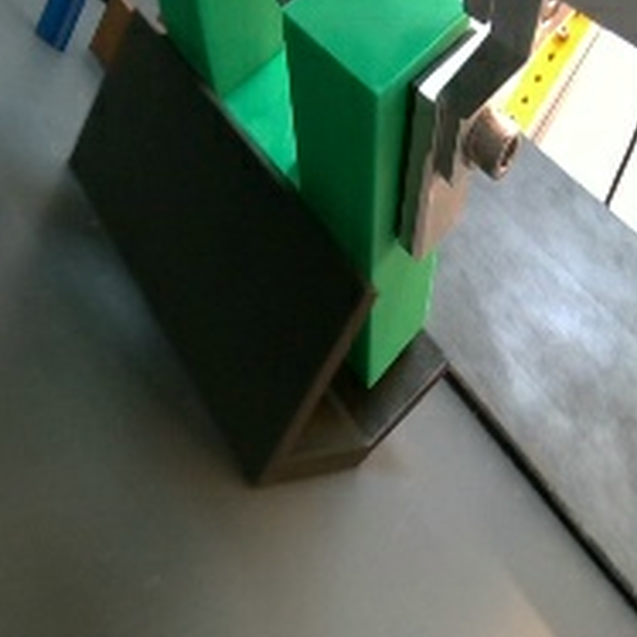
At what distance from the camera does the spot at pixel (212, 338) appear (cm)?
Approx. 14.9cm
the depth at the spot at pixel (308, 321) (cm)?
Approx. 13.3cm
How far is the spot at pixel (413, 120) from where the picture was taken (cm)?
Approx. 11.3cm
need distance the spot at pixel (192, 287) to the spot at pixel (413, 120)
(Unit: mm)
Approx. 75mm
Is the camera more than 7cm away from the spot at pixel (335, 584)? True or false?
True
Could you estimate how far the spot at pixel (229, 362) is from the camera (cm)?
Approx. 14.5cm
